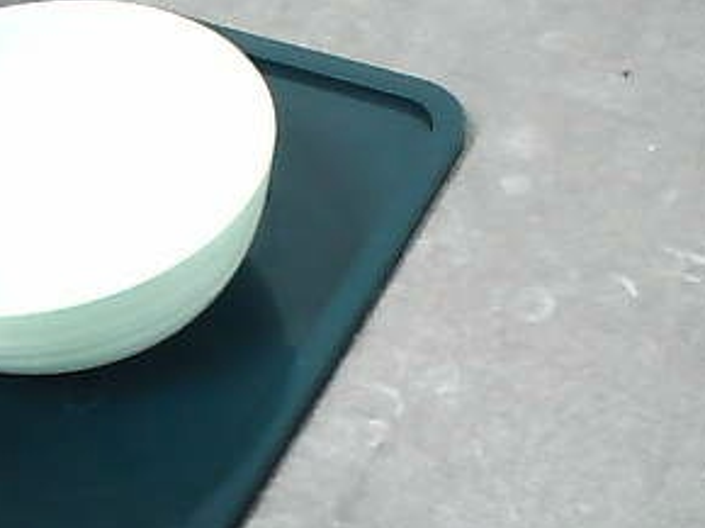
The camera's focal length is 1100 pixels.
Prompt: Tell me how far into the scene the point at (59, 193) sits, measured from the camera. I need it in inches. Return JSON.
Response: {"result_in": 14.0}

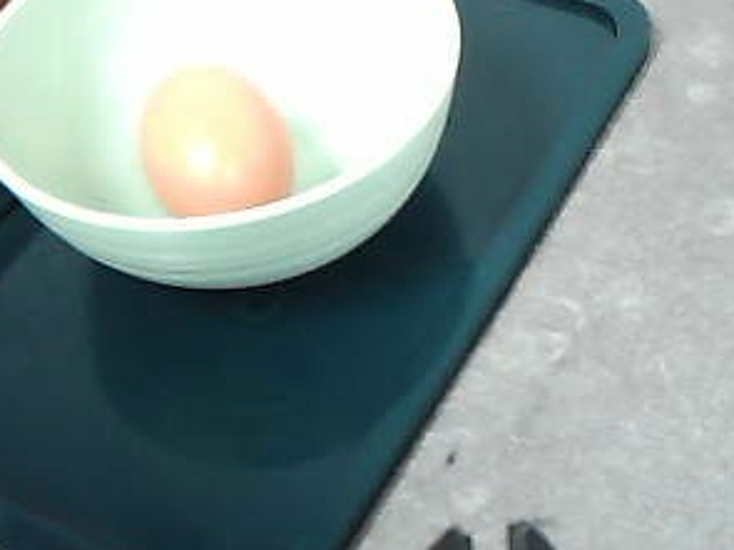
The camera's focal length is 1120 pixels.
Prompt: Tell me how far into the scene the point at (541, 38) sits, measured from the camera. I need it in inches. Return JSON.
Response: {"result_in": 15.5}

